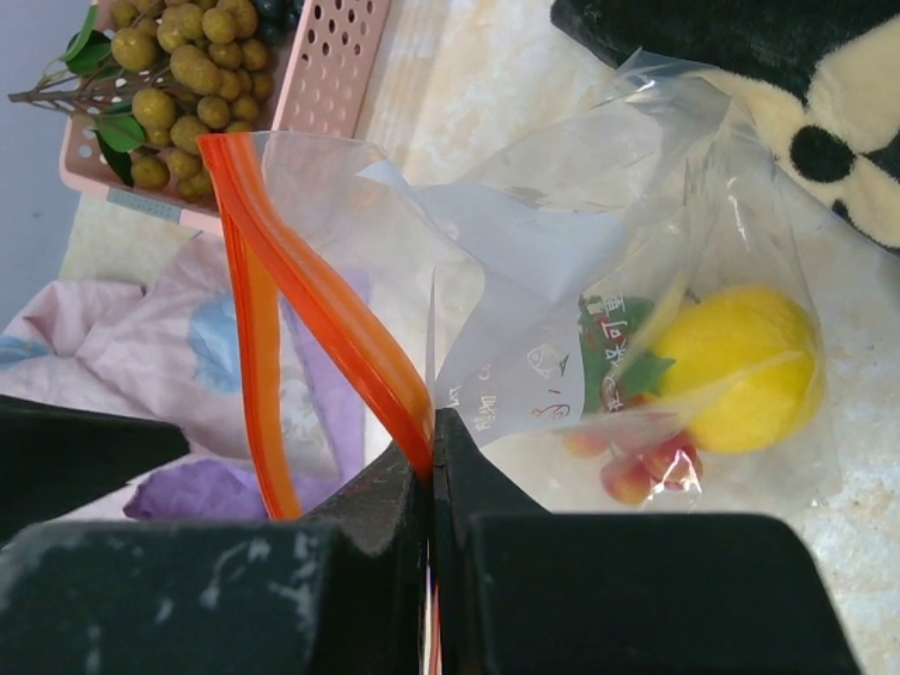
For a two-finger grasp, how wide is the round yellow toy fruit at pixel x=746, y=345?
Best guess: 6.2 centimeters.

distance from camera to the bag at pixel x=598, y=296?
Its depth is about 30.0 centimeters.

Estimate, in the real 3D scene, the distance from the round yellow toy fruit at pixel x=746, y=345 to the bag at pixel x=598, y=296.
It comes to 8.6 centimeters.

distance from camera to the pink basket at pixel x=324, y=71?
I'd estimate 35.7 centimeters.

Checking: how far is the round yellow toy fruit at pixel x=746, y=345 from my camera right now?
I'd estimate 23.2 centimeters.

